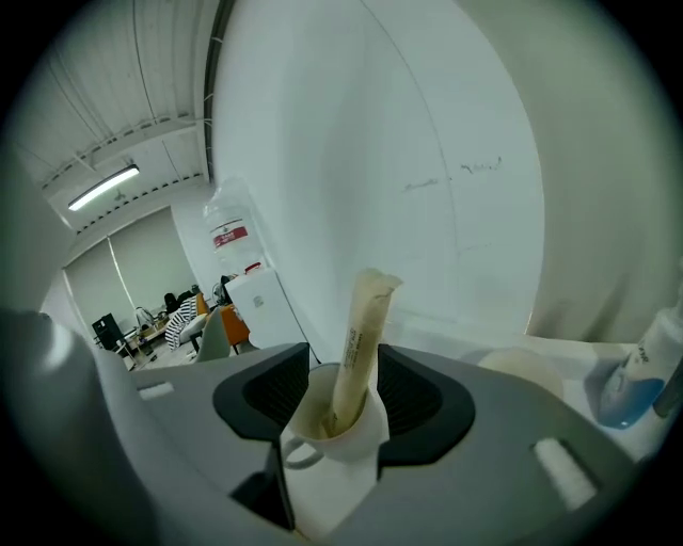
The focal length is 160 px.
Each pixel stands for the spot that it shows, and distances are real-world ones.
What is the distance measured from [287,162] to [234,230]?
0.600 m

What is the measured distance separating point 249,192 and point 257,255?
0.357 m

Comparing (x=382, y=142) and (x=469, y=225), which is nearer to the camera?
(x=469, y=225)

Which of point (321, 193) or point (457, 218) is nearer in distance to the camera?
point (457, 218)

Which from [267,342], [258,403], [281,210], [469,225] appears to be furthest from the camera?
[267,342]

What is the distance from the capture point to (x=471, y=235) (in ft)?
0.491

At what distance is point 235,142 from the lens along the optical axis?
0.658 meters

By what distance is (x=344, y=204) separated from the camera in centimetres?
28.0

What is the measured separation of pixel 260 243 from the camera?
2.904 ft

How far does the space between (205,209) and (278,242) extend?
56.1 cm

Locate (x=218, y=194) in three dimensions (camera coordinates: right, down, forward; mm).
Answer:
(-703, -420, 719)

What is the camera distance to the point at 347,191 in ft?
0.856

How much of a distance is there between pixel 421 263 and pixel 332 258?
0.216 meters

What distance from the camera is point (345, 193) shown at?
266 mm

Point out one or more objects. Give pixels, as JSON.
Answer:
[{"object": "off-white handled cup", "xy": [339, 443]}]

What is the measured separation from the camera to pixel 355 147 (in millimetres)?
209

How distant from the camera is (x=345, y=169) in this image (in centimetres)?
24.3

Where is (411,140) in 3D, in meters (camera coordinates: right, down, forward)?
(0.080, -0.153, 0.151)
